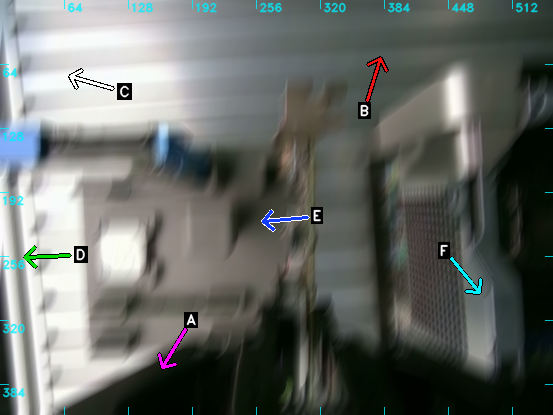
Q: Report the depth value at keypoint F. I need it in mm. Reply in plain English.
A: The image puts keypoint F at a depth of 189 mm.
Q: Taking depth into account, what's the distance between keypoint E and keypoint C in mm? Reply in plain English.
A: Straight-line distance, keypoint E to keypoint C: 246 mm.
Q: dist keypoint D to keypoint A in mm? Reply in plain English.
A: The distance from keypoint D to keypoint A is 340 mm.
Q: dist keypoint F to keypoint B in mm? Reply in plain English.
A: The distance of keypoint F from keypoint B is about 256 mm.
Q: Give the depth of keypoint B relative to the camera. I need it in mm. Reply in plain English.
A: By my estimate, keypoint B is 346 mm from the camera.
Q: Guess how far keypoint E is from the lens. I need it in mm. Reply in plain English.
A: From where the picture was taken, keypoint E is about 342 mm away.
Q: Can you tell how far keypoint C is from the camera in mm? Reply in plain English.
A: In camera coordinates, keypoint C has a depth of 343 mm.
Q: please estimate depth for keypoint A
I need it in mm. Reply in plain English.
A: Keypoint A has a depth from the camera of 90 mm.
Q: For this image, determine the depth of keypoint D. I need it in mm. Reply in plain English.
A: The depth of keypoint D is 345 mm.
